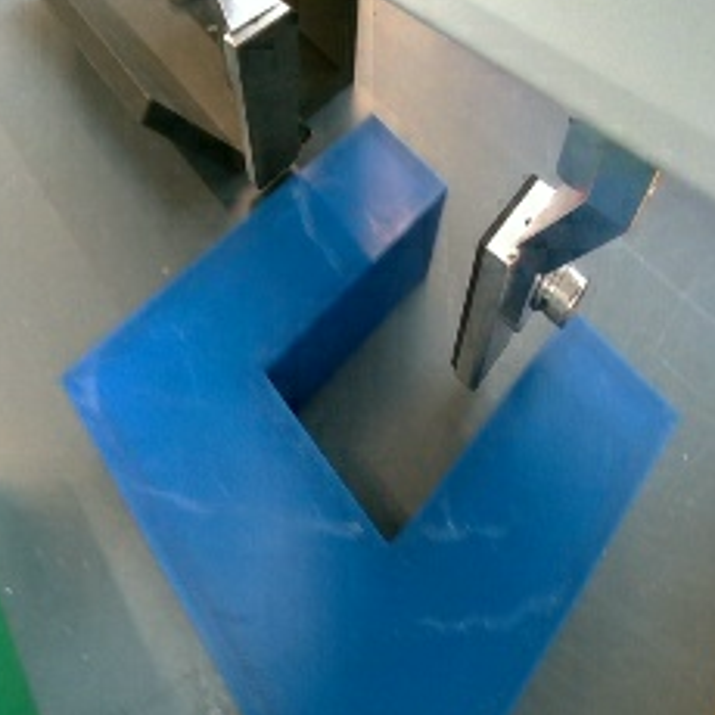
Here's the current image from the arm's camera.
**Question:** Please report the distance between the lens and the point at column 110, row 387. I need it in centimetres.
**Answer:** 10.5 centimetres

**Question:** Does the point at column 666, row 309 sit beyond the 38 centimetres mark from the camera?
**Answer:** no

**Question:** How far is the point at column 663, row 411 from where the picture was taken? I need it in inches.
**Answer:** 4.4 inches

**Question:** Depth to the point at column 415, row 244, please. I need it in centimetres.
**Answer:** 13.7 centimetres

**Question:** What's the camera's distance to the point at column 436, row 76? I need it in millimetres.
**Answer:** 198 millimetres

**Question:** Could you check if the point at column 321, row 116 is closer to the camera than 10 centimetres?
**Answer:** no

